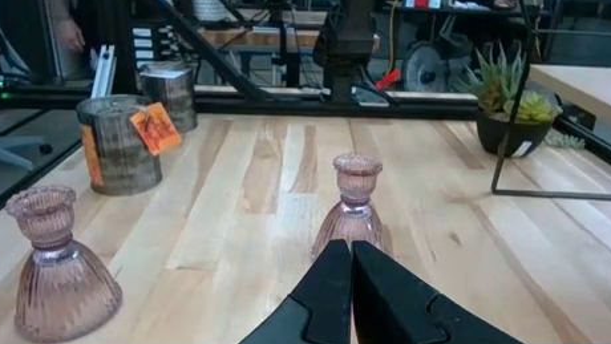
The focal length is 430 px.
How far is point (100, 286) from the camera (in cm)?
30.2
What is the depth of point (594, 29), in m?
4.553
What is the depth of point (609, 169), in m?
0.574
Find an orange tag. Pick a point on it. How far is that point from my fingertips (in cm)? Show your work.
Where the fingertips would meet: pixel (358, 263), depth ≈ 10.9 cm
Orange tag: pixel (152, 121), depth ≈ 45.0 cm
Forward = object depth - fingertip depth = 45.0 - 10.9 = 34.1 cm
Right of the fingertips ≈ -18.1 cm
Down from the fingertips ≈ -9.0 cm
Distance = sqrt(forward^2 + right^2 + down^2) = sqrt(34.1^2 + (-18.1)^2 + (-9.0)^2) = 39.6 cm
